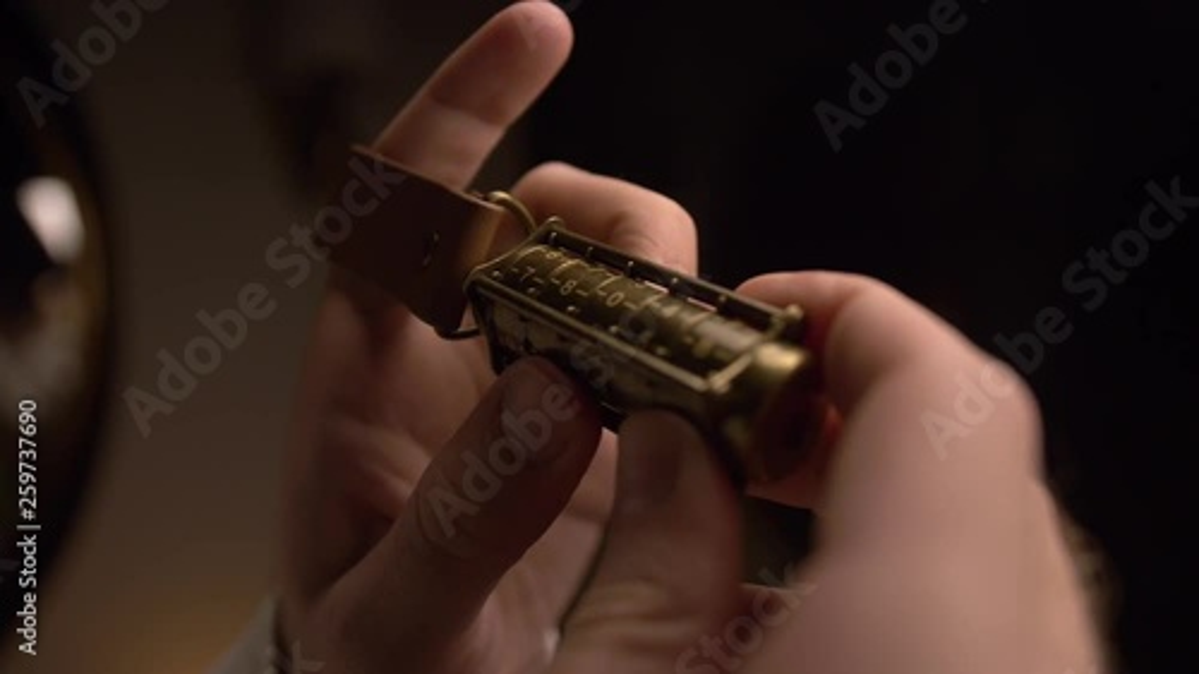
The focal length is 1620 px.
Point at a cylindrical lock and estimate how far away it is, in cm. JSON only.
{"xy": [653, 344], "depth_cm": 26.8}
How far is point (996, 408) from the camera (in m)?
0.276
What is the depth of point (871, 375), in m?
0.271
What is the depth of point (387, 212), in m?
0.348
